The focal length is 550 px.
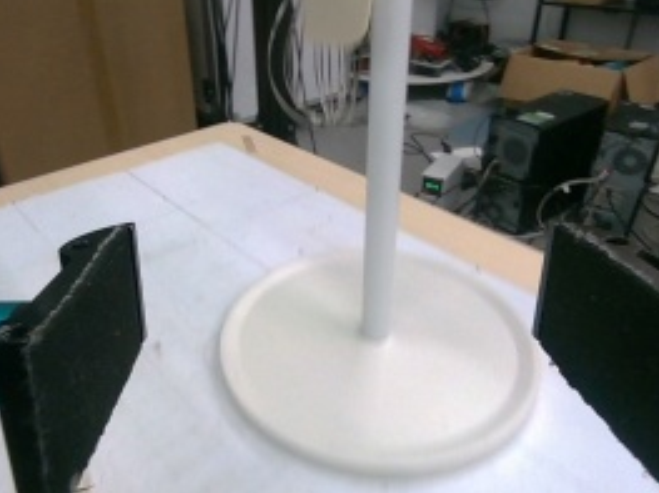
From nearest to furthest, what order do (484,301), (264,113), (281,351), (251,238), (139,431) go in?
(139,431)
(281,351)
(484,301)
(251,238)
(264,113)

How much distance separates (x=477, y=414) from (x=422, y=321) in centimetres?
8.2

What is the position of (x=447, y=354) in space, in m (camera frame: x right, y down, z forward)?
(0.074, 0.068, 0.356)

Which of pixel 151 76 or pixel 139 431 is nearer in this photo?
pixel 139 431

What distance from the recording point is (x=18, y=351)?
0.060 metres

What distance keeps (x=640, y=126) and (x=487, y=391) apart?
61.08 inches

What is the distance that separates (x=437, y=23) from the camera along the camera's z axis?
3340 millimetres

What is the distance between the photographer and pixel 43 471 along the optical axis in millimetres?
65

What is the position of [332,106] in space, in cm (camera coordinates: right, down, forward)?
(0.7, -70.4, 272.3)

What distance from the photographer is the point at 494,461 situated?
30.3 centimetres

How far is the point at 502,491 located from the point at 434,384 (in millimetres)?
68

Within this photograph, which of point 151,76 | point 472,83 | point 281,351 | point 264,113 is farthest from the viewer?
point 472,83

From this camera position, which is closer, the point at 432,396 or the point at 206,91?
the point at 432,396

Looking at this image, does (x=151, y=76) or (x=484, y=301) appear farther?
(x=151, y=76)

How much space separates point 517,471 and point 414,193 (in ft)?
5.859

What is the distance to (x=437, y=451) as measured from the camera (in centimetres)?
29.4

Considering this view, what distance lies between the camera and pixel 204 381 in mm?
346

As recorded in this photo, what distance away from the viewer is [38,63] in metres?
1.670

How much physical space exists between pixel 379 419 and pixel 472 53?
10.267ft

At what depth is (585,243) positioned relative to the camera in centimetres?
9.2

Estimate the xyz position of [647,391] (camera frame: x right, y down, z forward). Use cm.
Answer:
(4.3, 2.0, 7.8)

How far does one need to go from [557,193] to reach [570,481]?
1558mm

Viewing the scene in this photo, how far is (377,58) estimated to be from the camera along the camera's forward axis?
0.889ft
